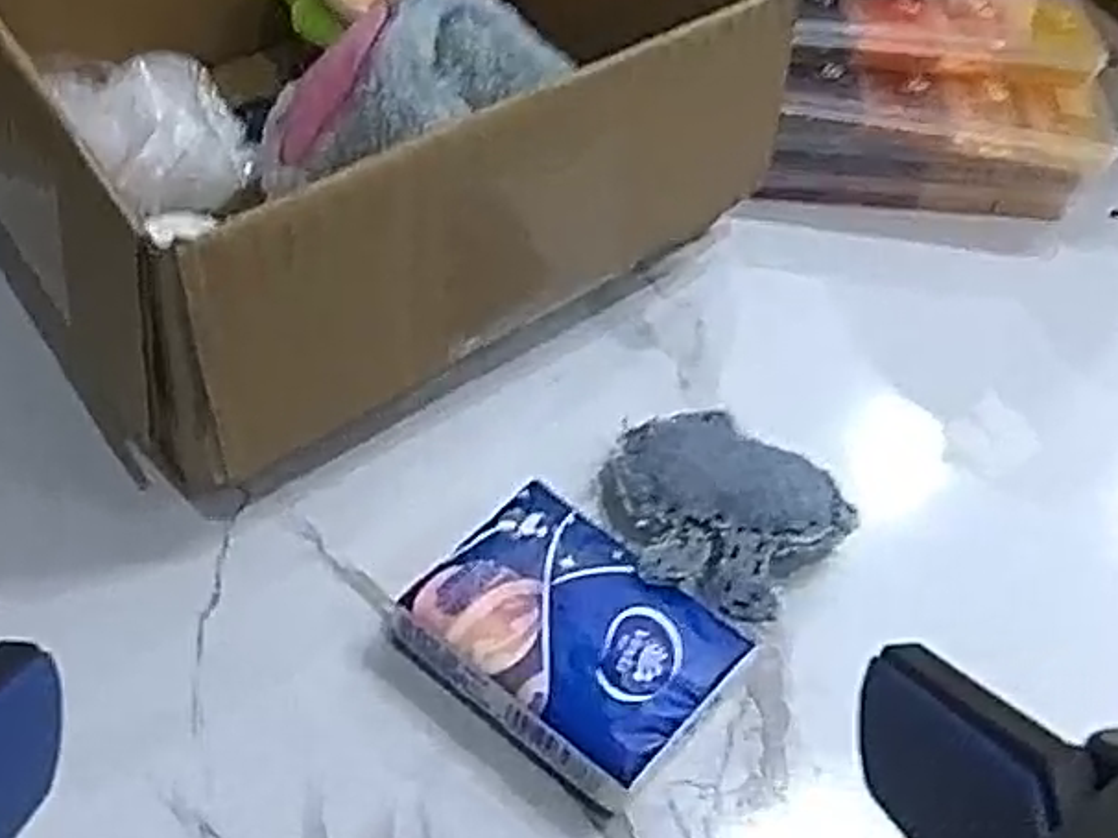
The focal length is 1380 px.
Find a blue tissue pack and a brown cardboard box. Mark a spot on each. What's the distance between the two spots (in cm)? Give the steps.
Blue tissue pack: at (534, 621), depth: about 32.1 cm
Brown cardboard box: at (237, 346), depth: about 30.9 cm
Offset across the image: about 9.4 cm
Depth offset = 32.1 - 30.9 = 1.2 cm
Straight-line distance = sqrt(offset across the image^2 + depth offset^2) = sqrt(9.4^2 + 1.2^2) = 9.5 cm
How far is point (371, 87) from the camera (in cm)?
34.9
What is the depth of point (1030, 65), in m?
0.437
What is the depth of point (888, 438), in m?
0.396
